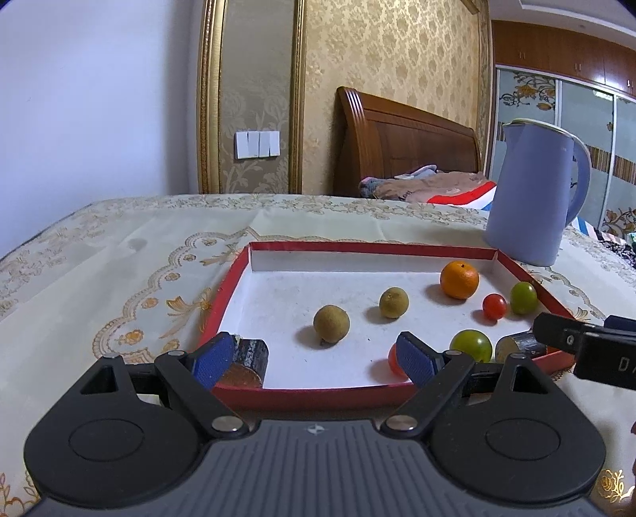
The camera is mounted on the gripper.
What is the distance between the camera and the red-rimmed tray near (278, 249)?
(A) 588 mm
(B) 316 mm
(C) 170 mm
(D) 92 mm
B

Find out if the lilac kettle near (533, 195) is farther than 650 mm from the camera
(A) Yes
(B) No
B

How far off is the embroidered cream tablecloth near (119, 259) from whoever took this picture?
(A) 1580 mm
(B) 732 mm
(C) 3413 mm
(D) 339 mm
D

How much extra depth does the surface at (196, 108) have over the red cherry tomato near (494, 306)?
(A) 495 mm
(B) 1062 mm
A

Which of the surface at (294, 113) and the surface at (323, 172) is the camera farther from?
(A) the surface at (323, 172)
(B) the surface at (294, 113)
A

